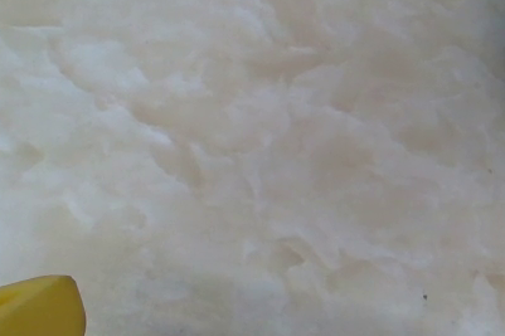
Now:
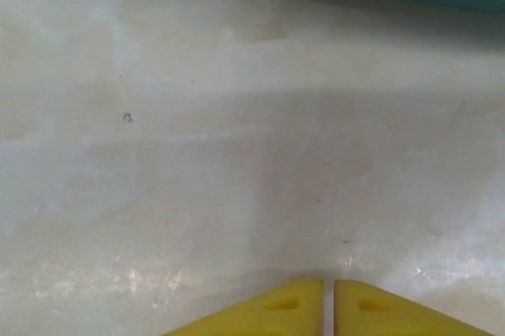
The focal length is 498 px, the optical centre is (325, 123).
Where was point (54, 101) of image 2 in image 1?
[463, 157]
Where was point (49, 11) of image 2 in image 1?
[462, 122]
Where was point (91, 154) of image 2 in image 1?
[476, 181]
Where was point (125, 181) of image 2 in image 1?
[488, 195]
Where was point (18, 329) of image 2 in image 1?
[448, 238]
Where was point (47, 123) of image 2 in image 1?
[461, 165]
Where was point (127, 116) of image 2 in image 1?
[490, 171]
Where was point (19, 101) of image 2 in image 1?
[451, 153]
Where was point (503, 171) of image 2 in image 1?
out of view
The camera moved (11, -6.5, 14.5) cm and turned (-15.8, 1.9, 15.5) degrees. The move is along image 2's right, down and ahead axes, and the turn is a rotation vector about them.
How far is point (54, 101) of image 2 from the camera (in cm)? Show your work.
Match in image 1: (463, 157)
Lens distortion: small
Corrected for the turn = (463, 157) rotated by (15.8, -1.9, -15.5) degrees = (435, -17)
Disparity in x = 435 − 54 = 381 px
Pixels from centre = 435 − 325 = 110 px
Depth = (focal length × move right − pixels from centre × move ahead) ÷ disparity = (498 × 11 − 110 × 14.5) ÷ 381 = (5478 − 1595) ÷ 381 = 3883 ÷ 381 = 10.2 cm
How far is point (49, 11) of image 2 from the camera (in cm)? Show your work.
Match in image 1: (462, 122)
Lens distortion: small
Corrected for the turn = (462, 122) rotated by (15.8, -1.9, -15.5) degrees = (426, -53)
Disparity in x = 426 − 49 = 377 px
Pixels from centre = 426 − 325 = 101 px
Depth = (focal length × move right − pixels from centre × move ahead) ÷ disparity = (498 × 11 − 101 × 14.5) ÷ 377 = (5478 − 1464.5) ÷ 377 = 4013.5 ÷ 377 = 10.6 cm
